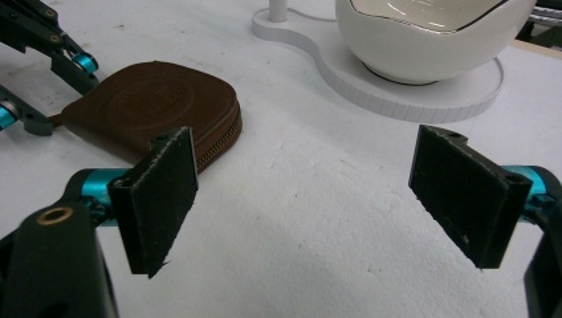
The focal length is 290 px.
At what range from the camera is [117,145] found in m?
0.177

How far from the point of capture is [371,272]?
0.148 m

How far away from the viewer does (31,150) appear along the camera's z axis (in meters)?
0.201

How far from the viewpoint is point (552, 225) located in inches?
2.57

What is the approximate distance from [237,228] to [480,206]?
119 millimetres

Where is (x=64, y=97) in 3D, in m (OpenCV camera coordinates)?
(-0.182, -0.052, 0.241)

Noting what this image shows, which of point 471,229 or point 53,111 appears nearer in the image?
point 471,229

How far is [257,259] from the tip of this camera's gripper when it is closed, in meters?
0.064

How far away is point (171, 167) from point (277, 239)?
0.088 meters

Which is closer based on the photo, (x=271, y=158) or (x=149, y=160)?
(x=149, y=160)

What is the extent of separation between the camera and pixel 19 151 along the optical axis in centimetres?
19.9

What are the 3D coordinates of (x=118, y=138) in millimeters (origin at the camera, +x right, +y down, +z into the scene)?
(-99, -12, 175)

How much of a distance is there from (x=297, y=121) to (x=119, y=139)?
0.404ft

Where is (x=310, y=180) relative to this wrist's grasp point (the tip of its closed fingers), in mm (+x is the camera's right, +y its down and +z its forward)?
(11, 8, 74)

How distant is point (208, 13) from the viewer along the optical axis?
0.358m

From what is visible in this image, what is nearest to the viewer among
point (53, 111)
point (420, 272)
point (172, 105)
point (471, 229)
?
point (471, 229)

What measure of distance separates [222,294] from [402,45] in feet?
0.615

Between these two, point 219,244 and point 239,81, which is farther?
point 239,81

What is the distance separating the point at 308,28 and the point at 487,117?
0.186m

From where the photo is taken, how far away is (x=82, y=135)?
0.626ft

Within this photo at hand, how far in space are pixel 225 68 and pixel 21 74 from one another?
7.31 inches

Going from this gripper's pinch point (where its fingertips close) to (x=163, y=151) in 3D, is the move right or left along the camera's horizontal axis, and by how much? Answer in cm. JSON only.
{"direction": "left", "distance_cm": 4.3}

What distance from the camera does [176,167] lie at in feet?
0.304

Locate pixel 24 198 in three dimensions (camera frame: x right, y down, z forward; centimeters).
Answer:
(-15.6, 2.4, 17.4)

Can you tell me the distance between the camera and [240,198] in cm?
17.6

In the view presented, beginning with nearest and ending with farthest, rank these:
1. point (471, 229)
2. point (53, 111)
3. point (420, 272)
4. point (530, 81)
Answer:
point (471, 229) → point (420, 272) → point (53, 111) → point (530, 81)

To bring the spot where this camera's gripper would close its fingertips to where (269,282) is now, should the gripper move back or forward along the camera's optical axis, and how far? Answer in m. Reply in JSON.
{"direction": "forward", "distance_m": 0.031}
